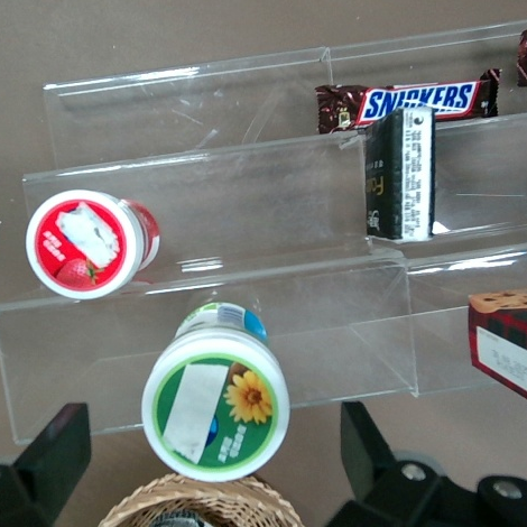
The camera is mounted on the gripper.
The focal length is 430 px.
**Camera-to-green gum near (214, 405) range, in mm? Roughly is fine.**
154

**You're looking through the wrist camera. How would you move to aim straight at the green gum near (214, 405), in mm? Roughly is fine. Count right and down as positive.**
[-1, -1]

